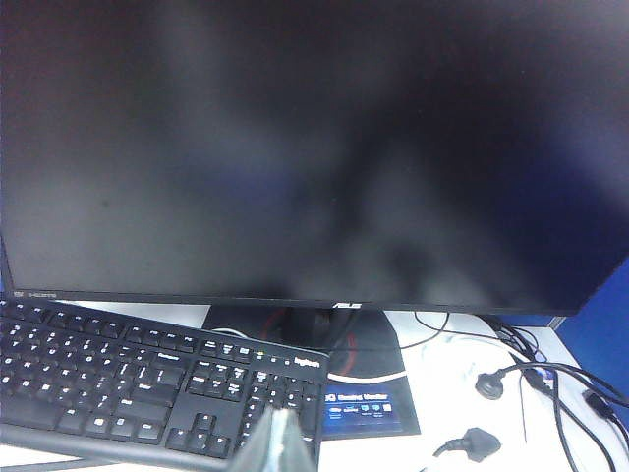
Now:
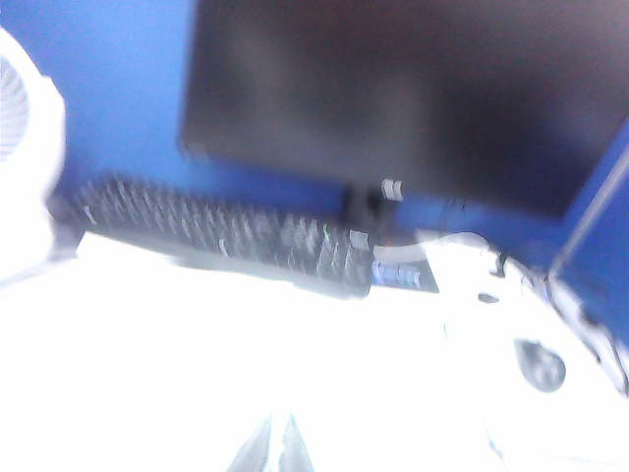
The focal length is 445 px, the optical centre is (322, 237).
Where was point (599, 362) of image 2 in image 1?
out of view
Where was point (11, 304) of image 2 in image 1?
out of view
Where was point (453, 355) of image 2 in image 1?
out of view
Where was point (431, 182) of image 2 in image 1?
[403, 302]
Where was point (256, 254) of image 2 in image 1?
[150, 434]
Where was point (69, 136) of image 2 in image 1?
out of view
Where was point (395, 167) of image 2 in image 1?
[349, 291]
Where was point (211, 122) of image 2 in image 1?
[53, 266]
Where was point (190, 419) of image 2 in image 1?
out of view
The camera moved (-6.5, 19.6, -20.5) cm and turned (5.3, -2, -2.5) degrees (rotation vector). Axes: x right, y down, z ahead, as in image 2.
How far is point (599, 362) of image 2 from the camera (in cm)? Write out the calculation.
Match in image 1: out of view, so can't triangulate
Depth ≈ 76.8 cm
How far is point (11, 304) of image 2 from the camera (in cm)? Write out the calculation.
Match in image 1: out of view, so can't triangulate
Depth ≈ 48.6 cm
